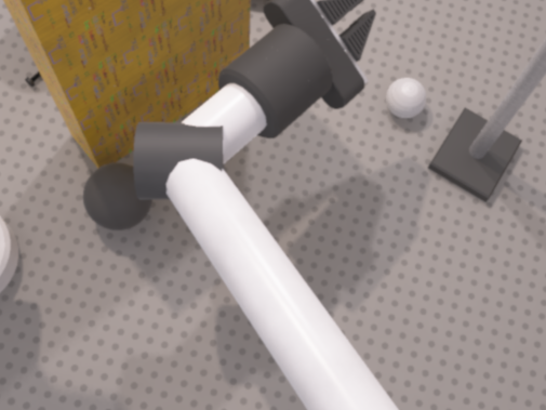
What distance is there between the ball located at (115, 197) and the spot at (355, 245) (cm)? Round it. Write numbers in words. Answer: Twenty-four centimetres.
What distance is there between the spot at (121, 190) and the spot at (103, 144) (cm)? Round it. Write numbers in words. Answer: Six centimetres.
What distance is there between the spot at (532, 364) and the spot at (234, 104) (cm)? Round it. Write numbers in words. Answer: Forty centimetres.
What distance is there between the spot at (247, 58) and the spot at (118, 383) (cm)? Round it. Write numbers in words. Answer: Thirty-three centimetres.
How far off is the spot at (121, 190) from whoever took this picture (cm)? Round it. Write numbers in words. Answer: Sixty-nine centimetres.
please estimate depth for the ball located at (115, 197)
Measure in cm. Round it. Write numbers in words. Answer: Sixty-nine centimetres.
From this vantage point, how far off is the spot at (247, 58) (cm)? Round it. Write numbers in words. Answer: Fifty-six centimetres.
Tell me the distance from the viewpoint to the spot at (532, 364). Measure in cm. Round it. Write numbers in words. Answer: Seventy-one centimetres.
